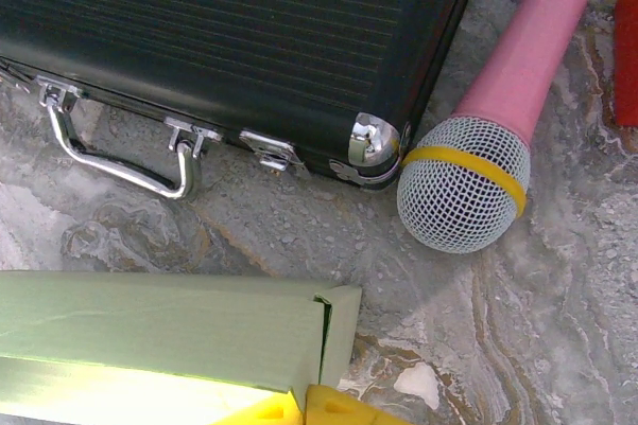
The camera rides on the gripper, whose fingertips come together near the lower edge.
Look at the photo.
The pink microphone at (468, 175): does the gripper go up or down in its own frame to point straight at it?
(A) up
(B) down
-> A
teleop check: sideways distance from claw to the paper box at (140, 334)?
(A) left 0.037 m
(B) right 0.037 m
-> A
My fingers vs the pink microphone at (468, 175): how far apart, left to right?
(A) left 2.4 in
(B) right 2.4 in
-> B
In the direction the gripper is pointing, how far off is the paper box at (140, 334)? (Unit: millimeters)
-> 7 mm
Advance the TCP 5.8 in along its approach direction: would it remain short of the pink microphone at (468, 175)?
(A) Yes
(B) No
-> B
